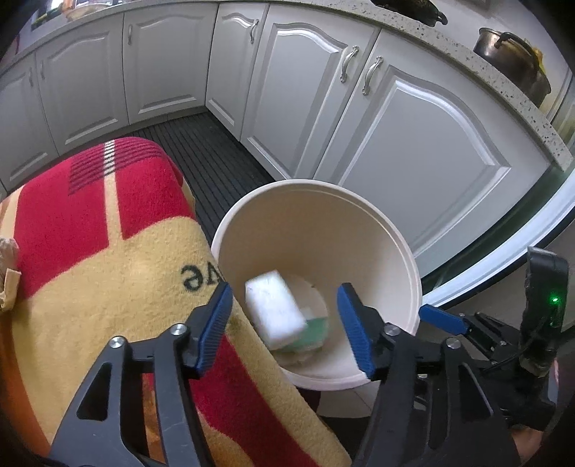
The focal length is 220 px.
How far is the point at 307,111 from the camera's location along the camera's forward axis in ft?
1.883

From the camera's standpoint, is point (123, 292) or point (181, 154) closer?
point (123, 292)

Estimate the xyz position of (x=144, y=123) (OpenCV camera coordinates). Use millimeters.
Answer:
(-768, -615, 921)

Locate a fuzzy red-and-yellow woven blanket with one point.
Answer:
[90, 259]

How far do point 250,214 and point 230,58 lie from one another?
0.902 metres

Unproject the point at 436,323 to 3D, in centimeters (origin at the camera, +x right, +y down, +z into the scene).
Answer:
(15.0, 8.7, 16.8)

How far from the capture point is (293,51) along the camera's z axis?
1.614ft

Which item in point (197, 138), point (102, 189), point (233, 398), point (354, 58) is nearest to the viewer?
point (233, 398)

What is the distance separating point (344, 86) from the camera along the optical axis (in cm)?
44.3

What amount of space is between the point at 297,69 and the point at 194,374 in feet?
2.327

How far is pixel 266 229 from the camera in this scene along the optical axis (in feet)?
1.049

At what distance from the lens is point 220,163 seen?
905 mm

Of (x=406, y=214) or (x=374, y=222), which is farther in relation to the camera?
(x=406, y=214)

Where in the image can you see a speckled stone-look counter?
(503, 83)

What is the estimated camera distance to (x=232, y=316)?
124 millimetres

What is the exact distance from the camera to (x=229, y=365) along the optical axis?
10.4 cm

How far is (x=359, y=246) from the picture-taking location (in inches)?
13.55

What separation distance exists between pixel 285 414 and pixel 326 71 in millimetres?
649

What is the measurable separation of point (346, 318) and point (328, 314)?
384 mm
